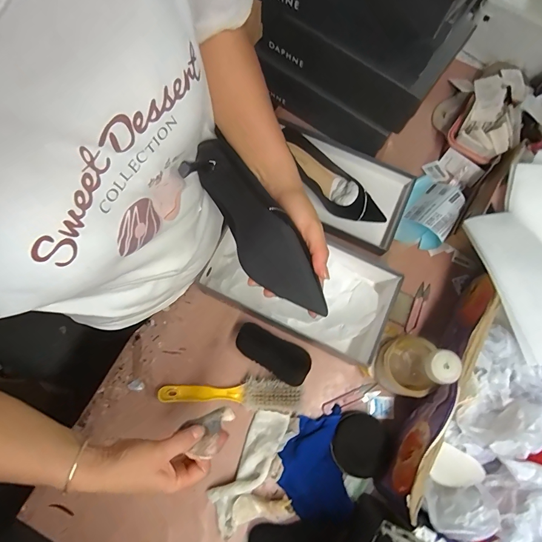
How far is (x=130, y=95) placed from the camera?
23.3cm

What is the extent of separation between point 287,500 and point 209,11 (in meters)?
0.63

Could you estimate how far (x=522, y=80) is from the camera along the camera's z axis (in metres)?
0.72

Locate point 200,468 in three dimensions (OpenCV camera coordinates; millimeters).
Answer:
(-83, 233, 415)

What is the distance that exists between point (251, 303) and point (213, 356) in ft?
0.42

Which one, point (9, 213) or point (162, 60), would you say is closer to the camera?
point (9, 213)

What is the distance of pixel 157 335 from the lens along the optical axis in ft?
1.98

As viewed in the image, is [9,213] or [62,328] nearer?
[9,213]

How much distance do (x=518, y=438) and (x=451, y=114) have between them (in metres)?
0.59

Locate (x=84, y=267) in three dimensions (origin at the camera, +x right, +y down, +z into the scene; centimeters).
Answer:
(-14.2, -0.3, 26.9)

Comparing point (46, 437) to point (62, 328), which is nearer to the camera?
point (46, 437)

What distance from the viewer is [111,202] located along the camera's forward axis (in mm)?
263

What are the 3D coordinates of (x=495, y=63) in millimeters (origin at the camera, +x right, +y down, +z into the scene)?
(470, -435, 738)

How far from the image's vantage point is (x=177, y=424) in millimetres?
555

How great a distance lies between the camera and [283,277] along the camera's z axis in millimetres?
366

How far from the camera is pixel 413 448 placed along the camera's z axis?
0.50 metres

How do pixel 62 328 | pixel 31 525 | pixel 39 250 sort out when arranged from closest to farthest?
pixel 39 250
pixel 31 525
pixel 62 328

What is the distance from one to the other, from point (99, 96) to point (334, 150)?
540mm

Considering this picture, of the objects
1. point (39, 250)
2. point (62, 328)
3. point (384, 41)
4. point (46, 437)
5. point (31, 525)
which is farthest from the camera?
point (62, 328)

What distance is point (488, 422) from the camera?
19.06 inches

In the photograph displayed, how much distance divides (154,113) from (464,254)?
61.1 centimetres

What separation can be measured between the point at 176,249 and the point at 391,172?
0.47 meters

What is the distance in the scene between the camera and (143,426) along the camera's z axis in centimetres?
55.6
